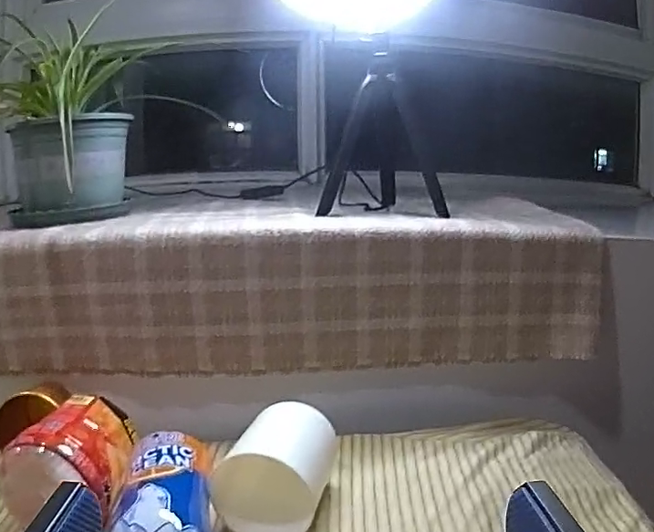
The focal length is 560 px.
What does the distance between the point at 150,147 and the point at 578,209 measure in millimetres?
1031

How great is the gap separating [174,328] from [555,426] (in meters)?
0.376

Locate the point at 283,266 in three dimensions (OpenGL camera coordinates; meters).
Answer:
(-0.038, -0.001, -0.485)

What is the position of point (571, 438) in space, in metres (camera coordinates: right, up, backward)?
(0.235, -0.158, -0.481)

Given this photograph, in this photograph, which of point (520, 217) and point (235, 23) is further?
point (235, 23)

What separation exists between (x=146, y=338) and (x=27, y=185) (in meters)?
0.236

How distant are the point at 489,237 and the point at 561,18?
1.042 m

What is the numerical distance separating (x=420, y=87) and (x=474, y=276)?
85.5 centimetres

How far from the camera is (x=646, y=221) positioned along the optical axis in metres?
1.312

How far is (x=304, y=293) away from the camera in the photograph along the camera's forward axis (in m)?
0.490

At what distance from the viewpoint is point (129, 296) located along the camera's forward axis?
47.6 centimetres

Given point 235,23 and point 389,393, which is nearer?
point 389,393

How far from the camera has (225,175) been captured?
4.030 feet

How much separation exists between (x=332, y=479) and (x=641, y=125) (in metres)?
1.328

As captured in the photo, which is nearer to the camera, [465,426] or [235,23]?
[465,426]

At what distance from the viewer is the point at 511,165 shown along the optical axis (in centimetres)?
130.9

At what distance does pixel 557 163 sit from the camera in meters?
1.322

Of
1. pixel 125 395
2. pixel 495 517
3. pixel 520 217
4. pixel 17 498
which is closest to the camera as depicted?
pixel 17 498

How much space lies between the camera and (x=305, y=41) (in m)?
1.158

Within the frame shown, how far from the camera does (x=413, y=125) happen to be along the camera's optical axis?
1.832 ft

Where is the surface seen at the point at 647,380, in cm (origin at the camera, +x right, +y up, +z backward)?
(36.6, -12.0, -55.5)

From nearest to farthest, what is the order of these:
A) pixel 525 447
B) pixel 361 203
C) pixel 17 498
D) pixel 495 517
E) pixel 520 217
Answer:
pixel 17 498
pixel 495 517
pixel 525 447
pixel 520 217
pixel 361 203

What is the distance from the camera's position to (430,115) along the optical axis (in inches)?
49.52
